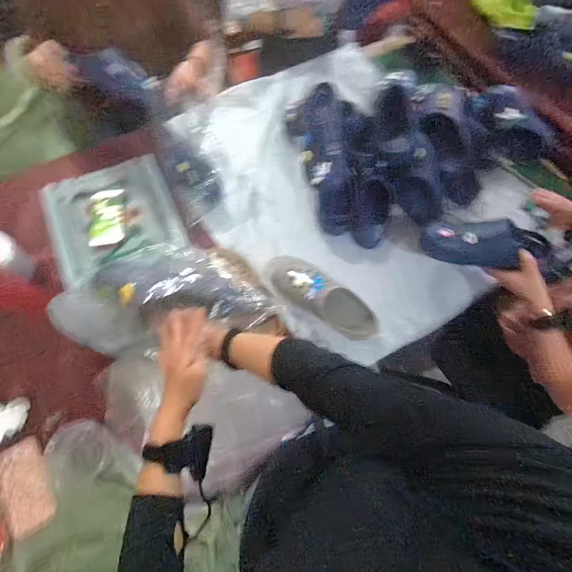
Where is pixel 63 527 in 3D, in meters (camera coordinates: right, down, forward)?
(-0.413, 0.448, 0.569)

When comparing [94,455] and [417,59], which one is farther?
[417,59]

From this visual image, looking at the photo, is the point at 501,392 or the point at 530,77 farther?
the point at 530,77

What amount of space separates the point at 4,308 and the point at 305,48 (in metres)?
1.23

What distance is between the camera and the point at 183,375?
43.0cm

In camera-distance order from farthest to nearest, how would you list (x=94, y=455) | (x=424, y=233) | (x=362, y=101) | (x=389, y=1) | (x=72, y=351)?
(x=389, y=1)
(x=362, y=101)
(x=424, y=233)
(x=72, y=351)
(x=94, y=455)

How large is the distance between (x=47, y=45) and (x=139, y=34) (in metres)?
0.26

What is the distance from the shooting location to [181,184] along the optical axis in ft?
2.63

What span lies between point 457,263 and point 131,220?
81.9cm

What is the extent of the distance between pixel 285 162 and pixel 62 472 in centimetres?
87.2

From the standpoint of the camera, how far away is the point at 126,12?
0.91m

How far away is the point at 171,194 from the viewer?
0.80m

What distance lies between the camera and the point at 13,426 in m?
0.64

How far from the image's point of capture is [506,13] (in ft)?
3.10

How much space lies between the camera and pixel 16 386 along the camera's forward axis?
2.176 ft

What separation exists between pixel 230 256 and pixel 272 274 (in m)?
0.12

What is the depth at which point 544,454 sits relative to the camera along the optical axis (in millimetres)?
758

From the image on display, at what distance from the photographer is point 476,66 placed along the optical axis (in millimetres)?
1026

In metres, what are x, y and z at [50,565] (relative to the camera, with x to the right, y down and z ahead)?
(-0.428, 0.510, 0.559)

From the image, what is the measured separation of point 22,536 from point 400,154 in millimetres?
1156

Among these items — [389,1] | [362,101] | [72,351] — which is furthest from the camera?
[389,1]

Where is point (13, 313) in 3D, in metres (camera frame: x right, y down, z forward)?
(-0.595, 0.059, 0.669)

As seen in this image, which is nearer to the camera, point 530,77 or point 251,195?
point 251,195
